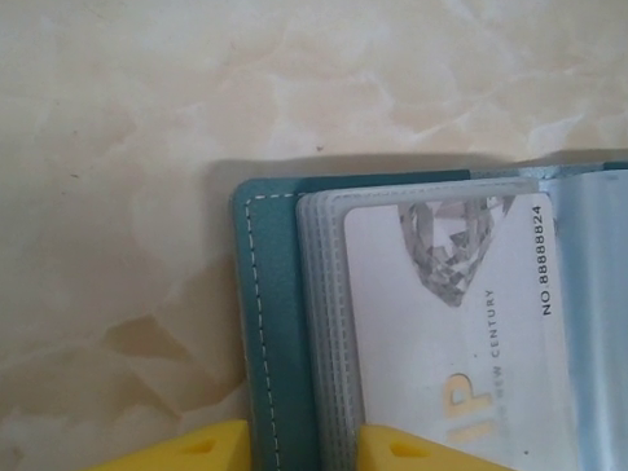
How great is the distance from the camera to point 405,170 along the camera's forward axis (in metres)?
0.117

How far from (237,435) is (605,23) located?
0.482ft

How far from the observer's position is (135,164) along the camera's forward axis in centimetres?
9.4

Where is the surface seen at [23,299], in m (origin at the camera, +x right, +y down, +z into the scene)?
(-0.050, 0.011, 0.085)

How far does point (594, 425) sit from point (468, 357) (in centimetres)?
5.0

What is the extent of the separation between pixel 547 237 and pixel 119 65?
96 millimetres

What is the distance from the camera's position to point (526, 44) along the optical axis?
0.134 m

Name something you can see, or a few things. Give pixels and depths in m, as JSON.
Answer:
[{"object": "pale card printed VIP", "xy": [451, 322], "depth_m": 0.104}]

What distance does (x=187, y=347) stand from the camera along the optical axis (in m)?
0.096

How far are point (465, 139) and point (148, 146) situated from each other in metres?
0.074

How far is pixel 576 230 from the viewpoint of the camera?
0.127 m

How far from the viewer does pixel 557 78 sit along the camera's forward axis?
5.44 inches

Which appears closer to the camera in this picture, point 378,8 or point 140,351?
point 140,351

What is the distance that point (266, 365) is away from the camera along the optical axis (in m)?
0.097

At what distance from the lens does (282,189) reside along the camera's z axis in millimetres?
102

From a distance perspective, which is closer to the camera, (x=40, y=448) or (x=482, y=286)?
(x=40, y=448)

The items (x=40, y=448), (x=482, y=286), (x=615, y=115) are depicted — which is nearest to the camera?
(x=40, y=448)

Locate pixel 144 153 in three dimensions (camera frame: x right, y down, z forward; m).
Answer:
(-0.032, -0.015, 0.095)
